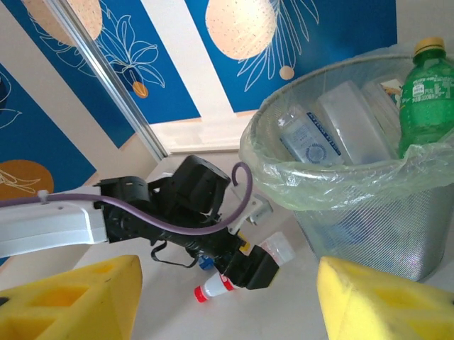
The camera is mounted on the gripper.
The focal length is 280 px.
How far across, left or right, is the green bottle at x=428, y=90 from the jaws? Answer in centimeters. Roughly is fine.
22 to the right

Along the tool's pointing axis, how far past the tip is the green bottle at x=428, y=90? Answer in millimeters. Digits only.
240

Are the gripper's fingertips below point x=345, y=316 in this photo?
no

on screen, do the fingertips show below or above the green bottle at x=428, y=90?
below

